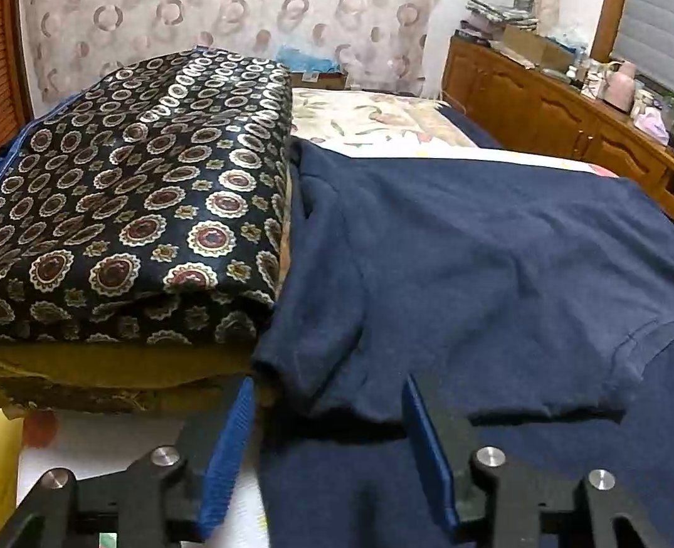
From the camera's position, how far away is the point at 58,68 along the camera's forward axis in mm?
1392

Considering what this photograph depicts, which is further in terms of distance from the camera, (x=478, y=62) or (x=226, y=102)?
(x=478, y=62)

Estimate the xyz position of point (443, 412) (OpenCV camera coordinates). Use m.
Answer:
(0.027, 0.034, 0.090)

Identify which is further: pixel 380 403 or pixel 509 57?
pixel 509 57

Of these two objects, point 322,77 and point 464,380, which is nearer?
point 464,380

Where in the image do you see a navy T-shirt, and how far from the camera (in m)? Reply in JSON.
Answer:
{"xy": [494, 276], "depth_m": 0.234}

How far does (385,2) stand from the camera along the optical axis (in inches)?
66.84

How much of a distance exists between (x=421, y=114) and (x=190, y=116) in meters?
1.271

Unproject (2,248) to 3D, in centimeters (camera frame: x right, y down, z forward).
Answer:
(-14.4, -1.3, 12.0)

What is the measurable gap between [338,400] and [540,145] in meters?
1.805

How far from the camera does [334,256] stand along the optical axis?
18.0cm

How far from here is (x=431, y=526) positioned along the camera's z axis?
117 mm

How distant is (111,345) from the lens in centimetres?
11.3

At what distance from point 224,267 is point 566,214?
1.053ft

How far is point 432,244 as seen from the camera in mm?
244

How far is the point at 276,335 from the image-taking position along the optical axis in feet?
0.421

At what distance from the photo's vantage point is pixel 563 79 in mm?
1423

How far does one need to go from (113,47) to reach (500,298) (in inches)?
81.52
